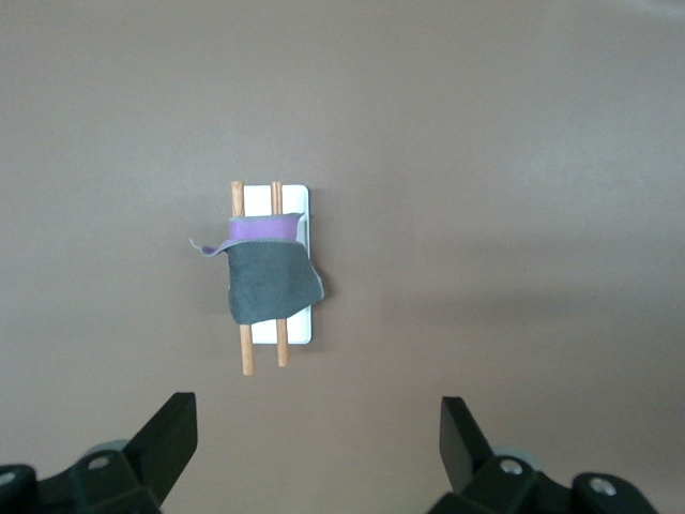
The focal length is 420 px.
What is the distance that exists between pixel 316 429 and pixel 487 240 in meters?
0.399

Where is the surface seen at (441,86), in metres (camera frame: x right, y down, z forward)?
(0.136, -0.249, 0.586)

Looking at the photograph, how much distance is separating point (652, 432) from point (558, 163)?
0.439 meters

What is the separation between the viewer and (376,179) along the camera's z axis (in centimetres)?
60.8

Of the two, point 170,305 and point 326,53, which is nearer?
point 326,53

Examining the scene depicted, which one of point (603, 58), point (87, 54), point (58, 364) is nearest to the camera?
point (603, 58)

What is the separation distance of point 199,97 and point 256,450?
55.6 cm

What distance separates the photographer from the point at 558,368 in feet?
2.064

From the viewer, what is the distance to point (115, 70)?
0.606 meters

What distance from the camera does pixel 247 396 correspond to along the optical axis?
2.175ft

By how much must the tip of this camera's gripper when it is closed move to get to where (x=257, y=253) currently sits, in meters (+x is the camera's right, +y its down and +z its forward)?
(-0.097, -0.072, 0.338)

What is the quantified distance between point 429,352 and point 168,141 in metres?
0.507

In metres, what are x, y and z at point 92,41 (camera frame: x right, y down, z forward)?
(-0.371, -0.323, 0.603)

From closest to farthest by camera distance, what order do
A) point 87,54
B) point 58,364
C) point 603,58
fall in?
point 603,58, point 87,54, point 58,364

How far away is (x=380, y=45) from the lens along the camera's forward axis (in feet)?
1.913

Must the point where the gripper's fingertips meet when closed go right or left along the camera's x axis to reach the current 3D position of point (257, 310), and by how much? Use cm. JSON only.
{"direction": "left", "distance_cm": 9.8}

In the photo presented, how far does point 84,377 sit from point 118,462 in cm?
68.3

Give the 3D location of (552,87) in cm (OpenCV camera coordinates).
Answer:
(29.0, -24.5, 57.7)

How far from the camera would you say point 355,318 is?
25.06 inches

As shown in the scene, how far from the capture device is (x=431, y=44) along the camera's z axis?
1.901 feet

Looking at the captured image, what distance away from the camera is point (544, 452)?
648 mm

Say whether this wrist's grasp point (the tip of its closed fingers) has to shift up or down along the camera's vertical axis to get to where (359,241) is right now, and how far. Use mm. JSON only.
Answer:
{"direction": "up", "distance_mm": 92}

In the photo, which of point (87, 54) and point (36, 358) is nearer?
point (87, 54)

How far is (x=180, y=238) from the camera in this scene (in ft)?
2.084

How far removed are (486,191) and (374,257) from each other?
0.622 ft

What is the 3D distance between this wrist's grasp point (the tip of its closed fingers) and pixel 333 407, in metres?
0.521
